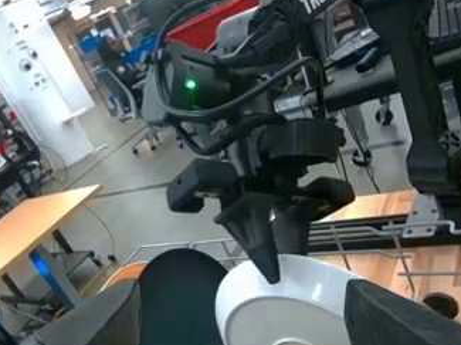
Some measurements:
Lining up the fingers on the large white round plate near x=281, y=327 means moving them 0.062 m to the right and 0.188 m down.
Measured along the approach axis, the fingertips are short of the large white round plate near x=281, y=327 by 0.273 m.
